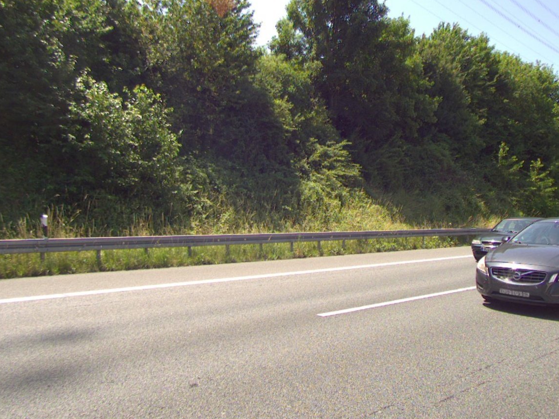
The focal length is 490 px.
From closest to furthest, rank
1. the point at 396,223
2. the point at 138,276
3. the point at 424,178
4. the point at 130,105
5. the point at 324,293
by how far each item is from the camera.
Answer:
the point at 324,293 → the point at 138,276 → the point at 130,105 → the point at 396,223 → the point at 424,178

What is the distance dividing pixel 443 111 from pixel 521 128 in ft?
39.7

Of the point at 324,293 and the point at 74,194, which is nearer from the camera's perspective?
the point at 324,293

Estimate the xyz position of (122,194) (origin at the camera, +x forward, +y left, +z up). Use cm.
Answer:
(1755, 568, 51)

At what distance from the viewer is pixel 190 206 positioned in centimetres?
1833

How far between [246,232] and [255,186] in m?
5.05

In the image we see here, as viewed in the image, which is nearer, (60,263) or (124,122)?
(60,263)

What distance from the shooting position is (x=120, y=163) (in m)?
19.1

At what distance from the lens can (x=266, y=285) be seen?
9.87m

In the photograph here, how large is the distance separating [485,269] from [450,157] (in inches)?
1074

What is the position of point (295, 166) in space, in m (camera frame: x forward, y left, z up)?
(24.92, -0.79, 2.12)

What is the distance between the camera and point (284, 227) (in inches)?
736

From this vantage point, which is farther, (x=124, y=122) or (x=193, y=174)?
(x=193, y=174)

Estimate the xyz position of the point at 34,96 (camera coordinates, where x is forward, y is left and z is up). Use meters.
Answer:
(18.08, 9.13, 4.04)

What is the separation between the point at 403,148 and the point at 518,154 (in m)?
11.9

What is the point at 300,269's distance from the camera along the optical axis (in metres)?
12.6

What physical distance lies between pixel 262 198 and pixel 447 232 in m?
8.92

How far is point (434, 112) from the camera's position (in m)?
34.1

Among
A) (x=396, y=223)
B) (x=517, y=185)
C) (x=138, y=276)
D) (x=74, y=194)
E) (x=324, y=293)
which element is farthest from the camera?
(x=517, y=185)

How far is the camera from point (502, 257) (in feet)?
25.7

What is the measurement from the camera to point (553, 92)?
1935 inches

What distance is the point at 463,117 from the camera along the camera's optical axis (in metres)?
38.3

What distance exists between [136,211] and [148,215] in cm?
49
